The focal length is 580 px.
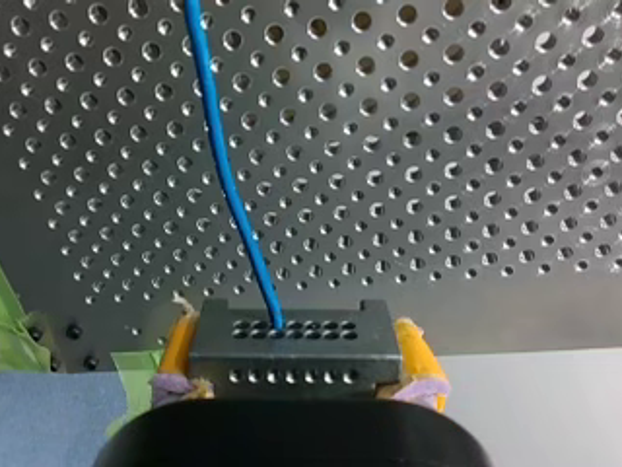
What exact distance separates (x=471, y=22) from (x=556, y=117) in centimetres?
6.4

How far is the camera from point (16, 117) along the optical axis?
1.002 feet

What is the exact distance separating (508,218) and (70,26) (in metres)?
0.24

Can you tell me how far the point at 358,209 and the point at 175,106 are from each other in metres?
0.11

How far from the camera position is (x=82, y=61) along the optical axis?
0.940 ft

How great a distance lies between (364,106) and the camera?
295 millimetres

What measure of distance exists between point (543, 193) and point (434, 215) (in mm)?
56

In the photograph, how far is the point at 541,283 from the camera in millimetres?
346

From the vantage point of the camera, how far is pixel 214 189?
0.32 meters

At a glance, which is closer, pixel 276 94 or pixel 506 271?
pixel 276 94

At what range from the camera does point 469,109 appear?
28.9cm

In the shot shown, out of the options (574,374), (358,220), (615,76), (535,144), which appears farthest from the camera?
(574,374)

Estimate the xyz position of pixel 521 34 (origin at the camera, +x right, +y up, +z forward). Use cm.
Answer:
(9.4, 8.9, 26.8)

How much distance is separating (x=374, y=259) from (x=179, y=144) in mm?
128

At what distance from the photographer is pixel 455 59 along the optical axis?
278mm

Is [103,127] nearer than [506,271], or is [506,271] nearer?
[103,127]

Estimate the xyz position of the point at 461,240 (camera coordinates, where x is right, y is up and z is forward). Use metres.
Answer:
(0.084, -0.004, 0.332)

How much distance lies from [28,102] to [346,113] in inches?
6.46

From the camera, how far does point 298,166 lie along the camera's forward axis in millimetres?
312

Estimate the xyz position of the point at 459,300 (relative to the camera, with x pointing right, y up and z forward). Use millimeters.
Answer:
(90, -41, 357)

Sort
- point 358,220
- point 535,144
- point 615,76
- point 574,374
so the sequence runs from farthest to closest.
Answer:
1. point 574,374
2. point 358,220
3. point 535,144
4. point 615,76

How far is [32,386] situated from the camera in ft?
1.77

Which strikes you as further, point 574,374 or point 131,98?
point 574,374
